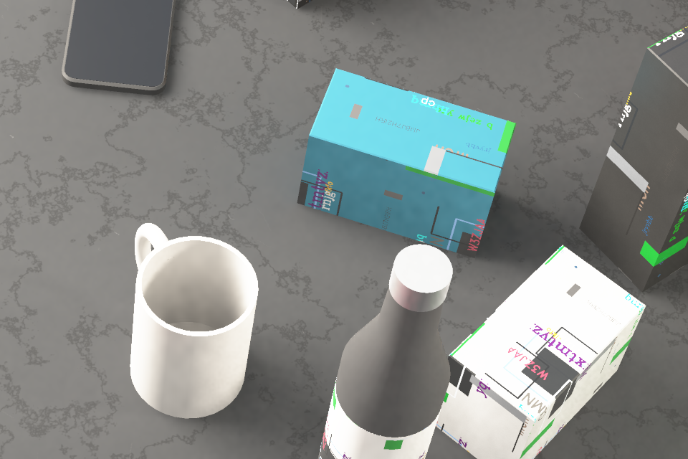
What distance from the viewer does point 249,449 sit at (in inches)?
45.28

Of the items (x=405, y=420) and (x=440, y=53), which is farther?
(x=440, y=53)

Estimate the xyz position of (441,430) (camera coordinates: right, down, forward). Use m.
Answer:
(0.060, 0.124, 1.175)

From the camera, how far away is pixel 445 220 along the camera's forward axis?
123.6 cm

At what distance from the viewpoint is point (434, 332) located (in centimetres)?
99.0

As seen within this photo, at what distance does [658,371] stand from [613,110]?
21.9 centimetres

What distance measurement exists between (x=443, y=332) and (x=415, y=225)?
0.250 ft

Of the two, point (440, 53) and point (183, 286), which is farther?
point (440, 53)

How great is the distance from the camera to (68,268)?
1212 mm

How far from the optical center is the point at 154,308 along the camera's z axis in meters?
1.17

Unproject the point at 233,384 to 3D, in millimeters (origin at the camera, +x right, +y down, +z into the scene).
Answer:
(-67, 94, 1151)

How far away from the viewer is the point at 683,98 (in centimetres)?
113.4

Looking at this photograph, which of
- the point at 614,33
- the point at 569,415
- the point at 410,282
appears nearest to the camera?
the point at 410,282

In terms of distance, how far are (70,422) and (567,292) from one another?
310mm

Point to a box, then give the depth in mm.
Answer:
[404,162], 1206 mm

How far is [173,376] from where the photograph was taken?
3.681ft

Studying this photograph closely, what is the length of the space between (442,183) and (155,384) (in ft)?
0.74

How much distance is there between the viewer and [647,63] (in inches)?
45.15
